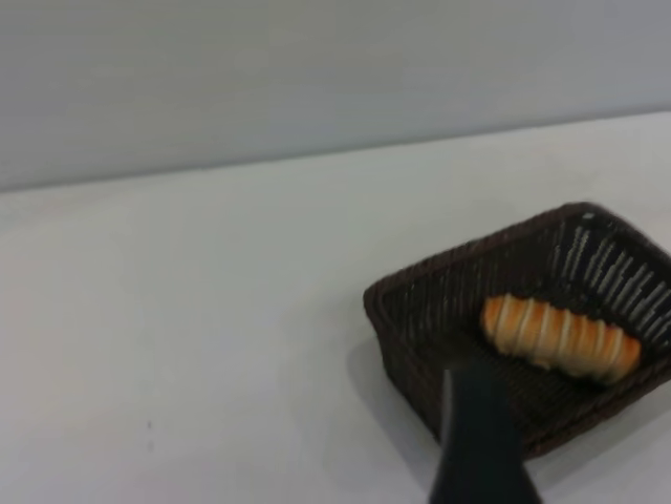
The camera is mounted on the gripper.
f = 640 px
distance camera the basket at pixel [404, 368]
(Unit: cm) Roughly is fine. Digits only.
54
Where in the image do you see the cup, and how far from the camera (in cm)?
cup not found
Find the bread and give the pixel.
[561, 338]
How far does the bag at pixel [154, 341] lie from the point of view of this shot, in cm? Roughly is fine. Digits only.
not in frame
